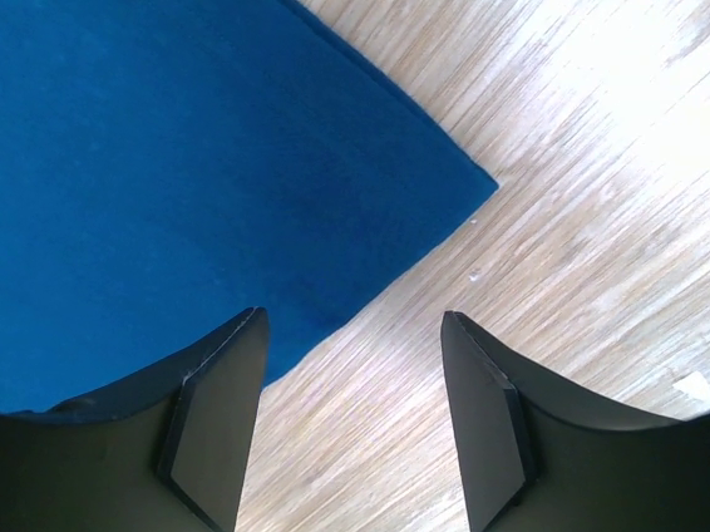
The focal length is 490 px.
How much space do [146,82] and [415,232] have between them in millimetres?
104

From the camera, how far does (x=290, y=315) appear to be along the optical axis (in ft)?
0.63

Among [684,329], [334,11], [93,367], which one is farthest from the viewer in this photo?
[93,367]

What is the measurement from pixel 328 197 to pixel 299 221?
0.01m

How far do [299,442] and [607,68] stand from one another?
185 mm

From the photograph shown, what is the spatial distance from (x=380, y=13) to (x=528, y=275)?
96mm

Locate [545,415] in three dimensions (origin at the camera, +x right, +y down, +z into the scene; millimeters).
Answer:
(27, 21, 69)

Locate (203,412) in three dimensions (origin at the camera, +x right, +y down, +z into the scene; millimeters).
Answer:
(-28, 27, 91)

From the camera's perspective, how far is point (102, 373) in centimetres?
22.3

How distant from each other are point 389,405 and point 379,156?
10.2cm

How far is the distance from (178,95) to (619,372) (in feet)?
0.60

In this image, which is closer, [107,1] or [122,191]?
[107,1]

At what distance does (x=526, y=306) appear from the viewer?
0.17 m

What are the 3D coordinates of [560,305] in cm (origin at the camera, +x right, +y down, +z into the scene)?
(7.1, 1.4, 16.9)

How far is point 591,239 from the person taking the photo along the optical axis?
0.16 meters

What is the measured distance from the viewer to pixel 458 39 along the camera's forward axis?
0.14 m

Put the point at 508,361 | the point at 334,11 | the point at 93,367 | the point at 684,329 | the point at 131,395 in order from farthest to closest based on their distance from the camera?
the point at 93,367 → the point at 684,329 → the point at 334,11 → the point at 508,361 → the point at 131,395

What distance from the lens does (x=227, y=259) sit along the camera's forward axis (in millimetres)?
186

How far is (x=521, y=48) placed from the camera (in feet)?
0.46

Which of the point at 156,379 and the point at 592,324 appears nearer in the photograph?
the point at 156,379

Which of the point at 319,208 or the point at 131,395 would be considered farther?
the point at 319,208

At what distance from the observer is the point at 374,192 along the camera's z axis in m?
0.17

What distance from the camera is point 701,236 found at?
0.496ft
